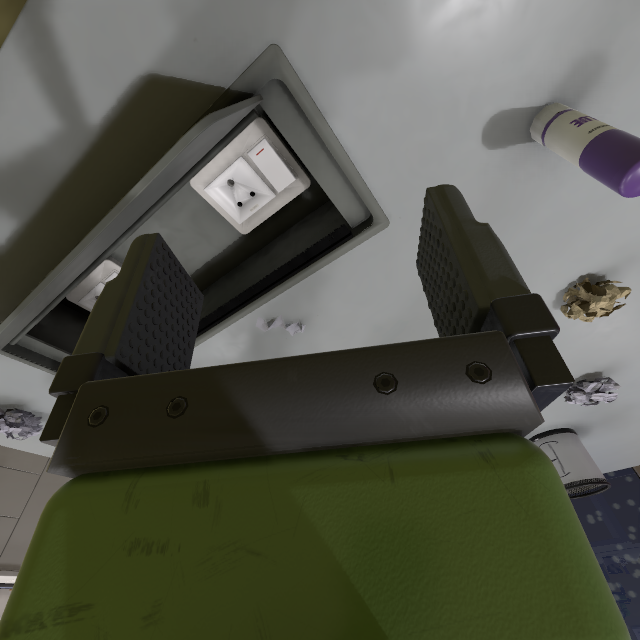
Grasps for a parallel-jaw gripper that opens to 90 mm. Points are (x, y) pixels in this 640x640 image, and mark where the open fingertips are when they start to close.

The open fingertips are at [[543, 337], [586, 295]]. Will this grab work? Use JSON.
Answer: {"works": false, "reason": "finger_hits_object"}

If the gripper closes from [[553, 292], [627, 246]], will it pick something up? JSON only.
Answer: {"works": false, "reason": "misses"}

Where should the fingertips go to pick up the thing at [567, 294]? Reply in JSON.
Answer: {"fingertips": [[558, 319], [622, 266]]}

